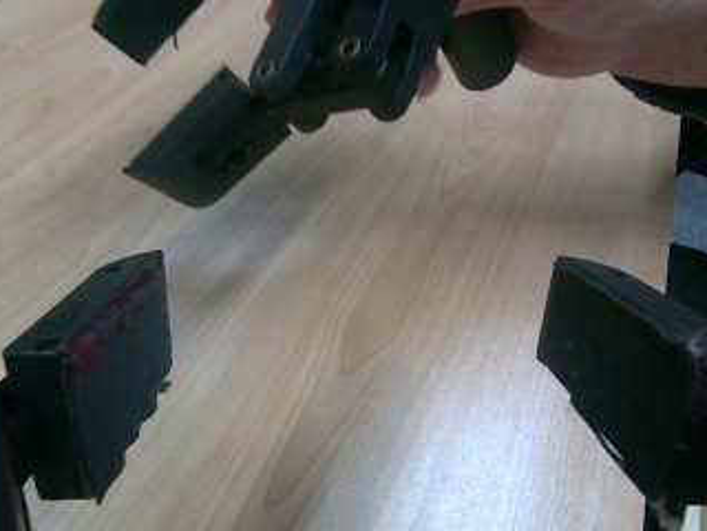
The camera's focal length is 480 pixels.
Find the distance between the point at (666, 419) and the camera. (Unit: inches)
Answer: It's 2.9 inches away.
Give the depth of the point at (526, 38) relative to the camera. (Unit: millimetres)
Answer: The depth is 180 millimetres.
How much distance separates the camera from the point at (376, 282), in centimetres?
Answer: Maybe 23.5 centimetres.
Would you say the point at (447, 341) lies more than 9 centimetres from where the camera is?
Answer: yes
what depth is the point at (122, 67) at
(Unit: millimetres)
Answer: About 296 millimetres from the camera.
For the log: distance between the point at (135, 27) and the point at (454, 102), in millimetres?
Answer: Close to 227 millimetres.
